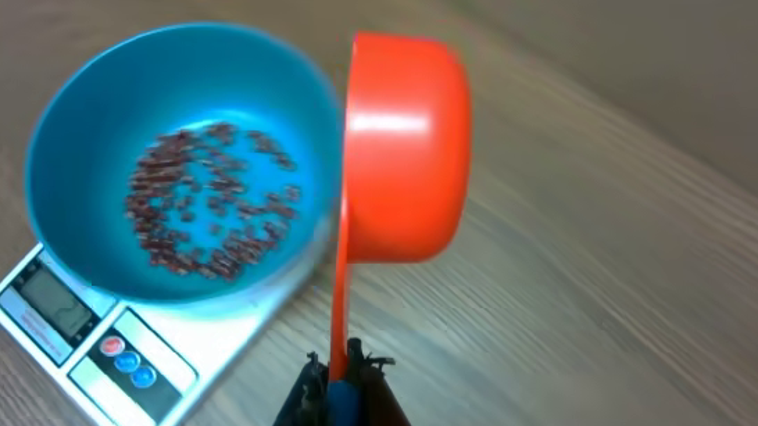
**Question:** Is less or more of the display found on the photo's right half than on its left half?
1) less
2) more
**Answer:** 1

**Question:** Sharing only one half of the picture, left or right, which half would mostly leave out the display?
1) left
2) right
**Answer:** 2

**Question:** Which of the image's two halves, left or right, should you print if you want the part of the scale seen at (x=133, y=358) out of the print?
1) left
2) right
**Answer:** 2

